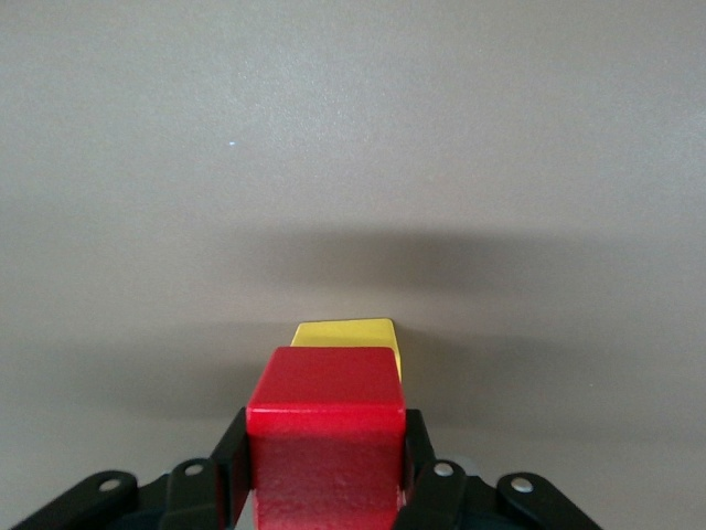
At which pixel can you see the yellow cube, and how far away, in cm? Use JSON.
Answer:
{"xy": [344, 334], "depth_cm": 20.9}

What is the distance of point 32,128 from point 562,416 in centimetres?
30.8

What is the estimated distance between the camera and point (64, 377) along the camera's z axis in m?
0.231

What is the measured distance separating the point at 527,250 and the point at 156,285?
7.46 inches

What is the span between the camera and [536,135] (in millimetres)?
200

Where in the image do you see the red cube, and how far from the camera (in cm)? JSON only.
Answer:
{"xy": [323, 436], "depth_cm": 12.9}

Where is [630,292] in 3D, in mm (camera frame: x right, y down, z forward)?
(141, 11, 218)

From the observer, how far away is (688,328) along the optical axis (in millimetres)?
223

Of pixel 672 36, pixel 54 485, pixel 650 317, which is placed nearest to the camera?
pixel 672 36

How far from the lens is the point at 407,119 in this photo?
199 mm

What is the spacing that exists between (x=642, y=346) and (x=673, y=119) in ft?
0.374

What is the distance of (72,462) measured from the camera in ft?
0.800

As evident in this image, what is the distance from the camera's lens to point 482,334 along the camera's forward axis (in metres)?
0.224

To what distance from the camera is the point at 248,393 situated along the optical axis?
0.763ft

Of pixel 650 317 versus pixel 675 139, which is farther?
pixel 650 317

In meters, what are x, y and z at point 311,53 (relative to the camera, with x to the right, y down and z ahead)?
(-0.020, -0.098, 0.192)

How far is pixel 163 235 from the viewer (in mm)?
213

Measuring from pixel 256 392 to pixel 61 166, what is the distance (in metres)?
0.158

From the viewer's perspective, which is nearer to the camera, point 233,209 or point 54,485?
point 233,209
